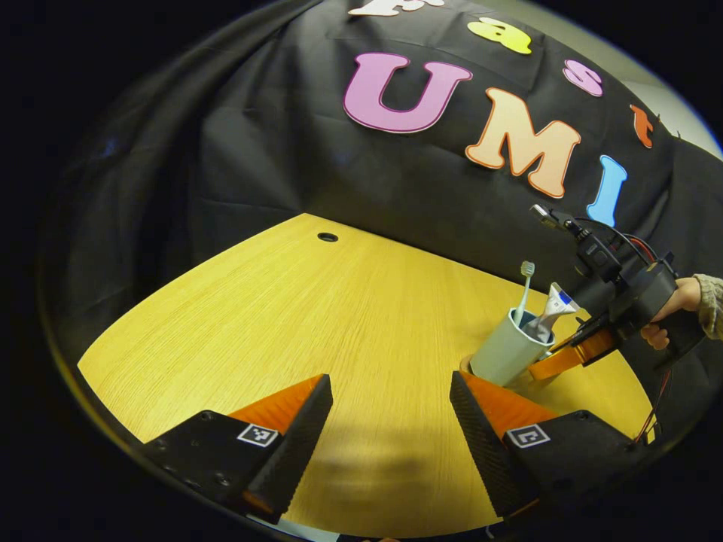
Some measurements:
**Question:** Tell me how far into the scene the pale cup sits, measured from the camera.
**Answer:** 9.4 in

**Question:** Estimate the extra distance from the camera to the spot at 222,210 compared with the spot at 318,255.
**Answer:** 4.6 in

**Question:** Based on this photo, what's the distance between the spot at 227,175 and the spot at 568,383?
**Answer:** 39.5 in

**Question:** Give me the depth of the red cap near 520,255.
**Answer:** I can't answer that: there isn't a red cap in the photo.

